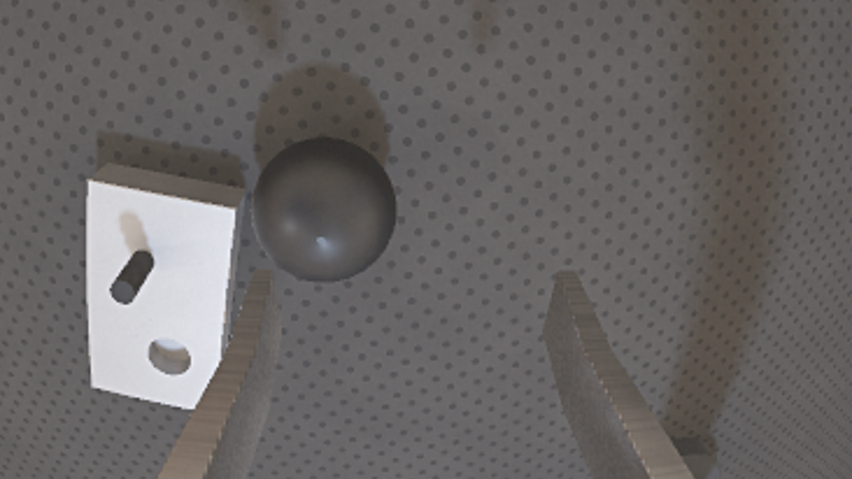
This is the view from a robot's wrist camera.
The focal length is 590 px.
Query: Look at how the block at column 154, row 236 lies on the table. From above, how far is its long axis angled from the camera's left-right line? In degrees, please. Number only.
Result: 76
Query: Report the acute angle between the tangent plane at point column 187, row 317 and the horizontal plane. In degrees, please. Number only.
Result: 0
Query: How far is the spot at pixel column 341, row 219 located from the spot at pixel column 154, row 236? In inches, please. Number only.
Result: 3
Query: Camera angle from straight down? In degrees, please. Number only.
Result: 26
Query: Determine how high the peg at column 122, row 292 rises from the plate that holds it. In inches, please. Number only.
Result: 1
